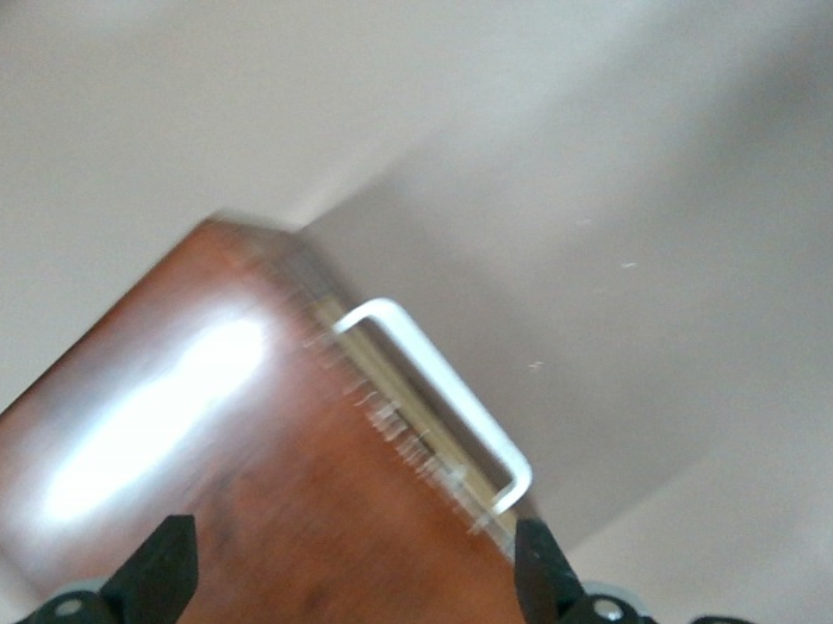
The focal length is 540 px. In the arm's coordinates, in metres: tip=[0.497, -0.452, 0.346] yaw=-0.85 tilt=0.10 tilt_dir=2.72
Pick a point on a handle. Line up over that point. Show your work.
Handle: pixel (382, 311)
Spot straight below the gripper: (393, 421)
Offset right in the image: about -0.011 m
Offset up in the image: about 0.057 m
Image right, in the arm's axes = (cos(yaw), sin(yaw)) = (cos(-0.85), sin(-0.85)) = (0.660, -0.751)
Image up, in the arm's axes = (-sin(yaw), cos(yaw)) = (0.751, 0.660)
Move = offset right * image right + offset up * image up = -0.011 * (0.660, -0.751) + 0.057 * (0.751, 0.660) = (0.036, 0.046) m
Target = tip + move = (0.497, -0.452) + (0.036, 0.046) = (0.533, -0.406) m
Length of the move = sqrt(0.036^2 + 0.046^2) = 0.058 m
Already lined up (within 0.02 m)? 0.058 >= 0.02, so no
